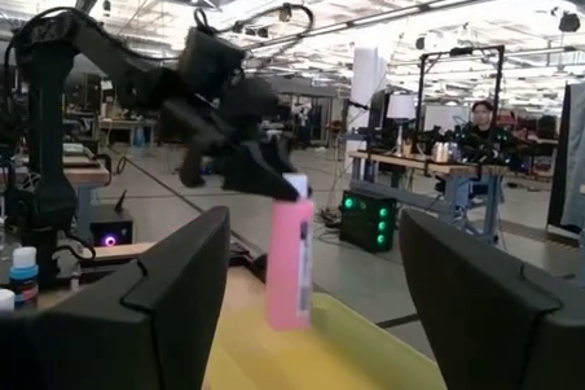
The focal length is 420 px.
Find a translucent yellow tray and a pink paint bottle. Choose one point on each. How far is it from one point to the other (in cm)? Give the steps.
Translucent yellow tray: pixel (347, 355), depth: about 52.6 cm
Pink paint bottle: pixel (289, 286), depth: about 44.3 cm
Gap in the image plane: about 13.6 cm
Depth gap = 52.6 - 44.3 = 8.3 cm
Total distance = sqrt(gap in the image plane^2 + depth gap^2) = sqrt(13.6^2 + 8.3^2) = 15.9 cm
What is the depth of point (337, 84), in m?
5.867
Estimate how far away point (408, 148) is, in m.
3.699
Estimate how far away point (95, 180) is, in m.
1.863
